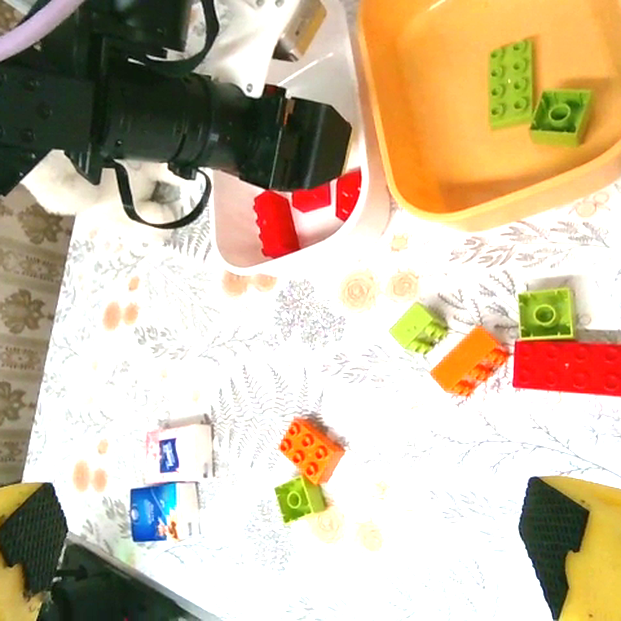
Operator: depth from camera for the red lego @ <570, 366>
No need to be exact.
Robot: About 312 millimetres.
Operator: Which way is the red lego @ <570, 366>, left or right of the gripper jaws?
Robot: Right.
